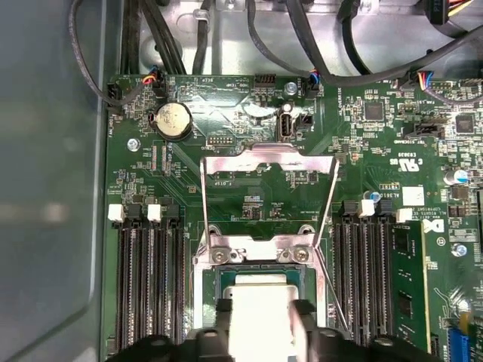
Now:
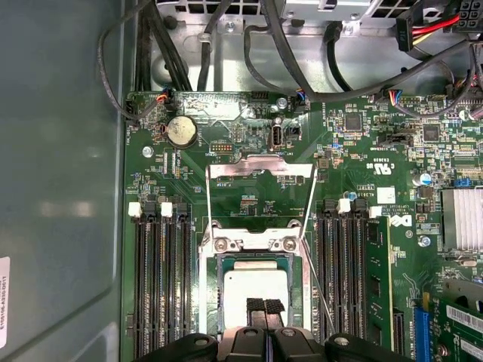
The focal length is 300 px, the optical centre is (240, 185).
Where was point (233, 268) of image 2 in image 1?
[234, 283]
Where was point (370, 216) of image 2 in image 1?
[398, 221]
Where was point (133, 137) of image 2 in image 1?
[117, 128]
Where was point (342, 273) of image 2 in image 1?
[363, 288]
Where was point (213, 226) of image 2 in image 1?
[210, 232]
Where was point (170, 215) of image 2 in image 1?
[158, 219]
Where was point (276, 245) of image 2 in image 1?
[285, 255]
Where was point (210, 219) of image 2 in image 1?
[207, 224]
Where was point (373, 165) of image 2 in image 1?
[397, 161]
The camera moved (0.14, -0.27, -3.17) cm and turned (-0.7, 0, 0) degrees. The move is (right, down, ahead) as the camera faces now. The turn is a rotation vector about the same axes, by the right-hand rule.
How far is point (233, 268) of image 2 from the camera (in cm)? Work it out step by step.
In image 1: (234, 283)
Lens distortion: small
Corrected for the turn = (234, 283) rotated by (0.7, 0, 0) degrees = (234, 279)
Shift in y = 279 - 268 = 11 px
Pixels from centre = 279 - 185 = 94 px
Depth = (focal length * move down - pixels from centre * move ahead) / shift = (300 * (-0.27) - 94 * (-3.17)) / 11 = (-81 - (-297.98)) / 11 = 216.98 / 11 = 19.7 cm
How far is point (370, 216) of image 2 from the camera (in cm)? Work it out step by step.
In image 1: (398, 221)
Lens distortion: small
Corrected for the turn = (398, 221) rotated by (0.7, 0, 0) degrees = (398, 217)
Shift in x = 398 - 370 = 28 px
Pixels from centre = 398 - 240 = 158 px
Depth = (focal length * move right - pixels from centre * move ahead) / shift = (300 * 0.14 - 158 * (-3.17)) / 28 = (42 - (-500.86)) / 28 = 542.86 / 28 = 19.4 cm
